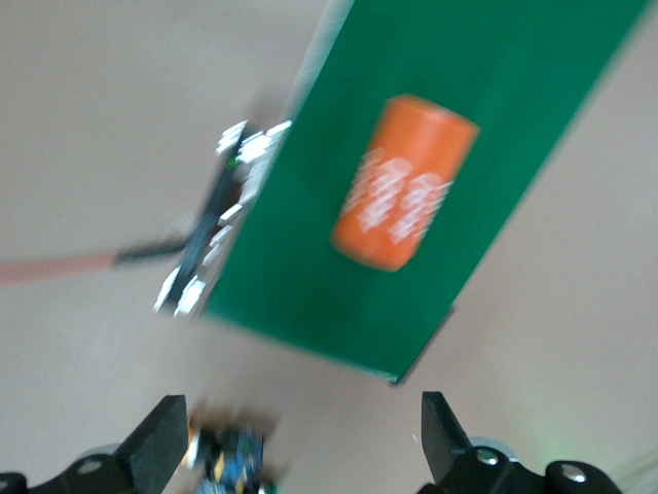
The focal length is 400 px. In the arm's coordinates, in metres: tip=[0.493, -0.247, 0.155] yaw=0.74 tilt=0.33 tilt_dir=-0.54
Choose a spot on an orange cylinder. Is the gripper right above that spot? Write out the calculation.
Orange cylinder: at (422, 141)
Spot straight below the gripper: (300, 288)
Error right in the picture ≈ 0.064 m
Error up in the picture ≈ 0.093 m
Picture right, in the arm's axes = (cos(yaw), sin(yaw)) = (cos(0.74), sin(0.74)) = (0.738, 0.674)
Picture up, in the arm's axes = (-sin(yaw), cos(yaw)) = (-0.674, 0.738)
Move = error right · picture right + error up · picture up = 0.064 · (0.738, 0.674) + 0.093 · (-0.674, 0.738) = (-0.015, 0.112) m
Target = tip + move = (0.493, -0.247) + (-0.015, 0.112) = (0.478, -0.135) m
Distance to move = √((-0.015)² + 0.112²) = 0.113 m
Lined up (within 0.02 m)? 0.113 ≥ 0.02, so no
